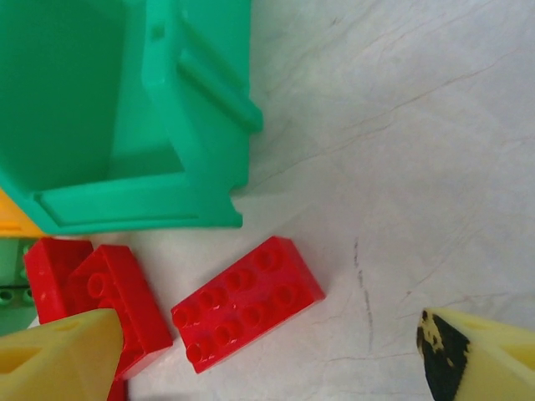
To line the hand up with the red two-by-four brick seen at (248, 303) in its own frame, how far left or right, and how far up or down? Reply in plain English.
In gripper coordinates, pointing the fingers straight at the red two-by-four brick seen at (248, 303) calls for a shift of 8 mm to the left and 27 mm down.
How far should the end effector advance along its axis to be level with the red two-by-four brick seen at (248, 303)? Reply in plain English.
To be level with the red two-by-four brick seen at (248, 303), the gripper must still advance 37 mm.
